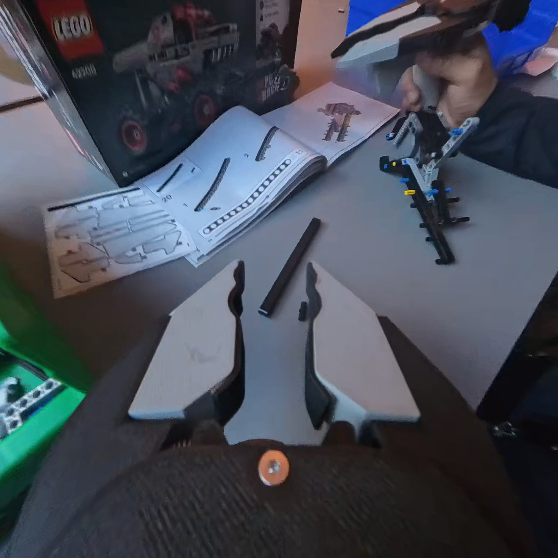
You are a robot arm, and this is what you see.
For the small black pin located at (302, 311) versus the surface at (183, 235), closer to the camera is the small black pin located at (302, 311).
The black set box located at (155, 73) is at a depth of 24 cm.
Along the viewing axis, the open booklet located at (242, 186) lies beyond the sticker sheet located at (112, 243) by 4 cm.
Checking the surface at (192, 193) against the long black beam located at (290, 266), the one with less depth is the long black beam located at (290, 266).
The small black pin located at (302, 311) lies at a distance from the open booklet located at (242, 186) of about 15 cm.
